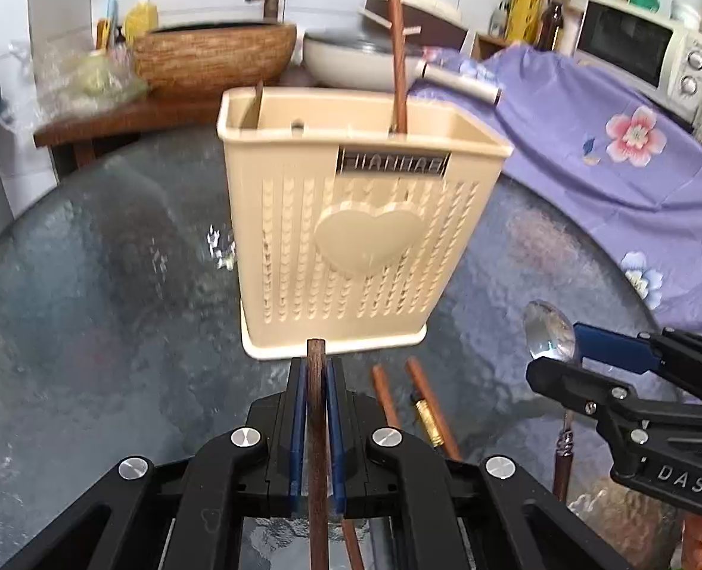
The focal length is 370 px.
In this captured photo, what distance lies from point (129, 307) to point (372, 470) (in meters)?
0.253

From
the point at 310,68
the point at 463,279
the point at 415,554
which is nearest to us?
the point at 415,554

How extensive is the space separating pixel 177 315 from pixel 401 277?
0.167 m

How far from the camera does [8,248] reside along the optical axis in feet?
0.862

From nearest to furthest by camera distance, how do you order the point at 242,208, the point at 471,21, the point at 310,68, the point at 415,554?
the point at 415,554 < the point at 242,208 < the point at 310,68 < the point at 471,21

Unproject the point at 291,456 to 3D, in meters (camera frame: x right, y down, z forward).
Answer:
(-0.013, 0.038, 0.074)

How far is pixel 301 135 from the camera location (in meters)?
0.136

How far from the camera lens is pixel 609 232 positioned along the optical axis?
2.048 ft

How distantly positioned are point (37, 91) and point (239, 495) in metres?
0.854

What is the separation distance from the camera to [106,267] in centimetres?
27.4

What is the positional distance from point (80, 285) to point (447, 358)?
311 mm

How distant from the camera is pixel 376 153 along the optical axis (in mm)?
150

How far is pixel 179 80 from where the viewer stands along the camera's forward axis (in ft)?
1.955

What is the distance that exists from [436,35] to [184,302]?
96.6 cm

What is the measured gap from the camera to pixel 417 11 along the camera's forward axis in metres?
0.754

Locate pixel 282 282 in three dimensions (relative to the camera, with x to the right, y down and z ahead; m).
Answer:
(-0.037, -0.001, 0.195)

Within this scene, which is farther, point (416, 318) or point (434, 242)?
point (416, 318)

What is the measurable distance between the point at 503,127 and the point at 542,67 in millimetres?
360

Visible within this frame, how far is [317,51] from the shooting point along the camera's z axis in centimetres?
66.4

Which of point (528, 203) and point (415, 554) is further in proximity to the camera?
point (528, 203)

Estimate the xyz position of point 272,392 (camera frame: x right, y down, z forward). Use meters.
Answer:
(-0.050, 0.069, 0.225)

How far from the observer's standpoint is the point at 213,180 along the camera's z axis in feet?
1.320

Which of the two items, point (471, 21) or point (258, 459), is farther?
point (471, 21)
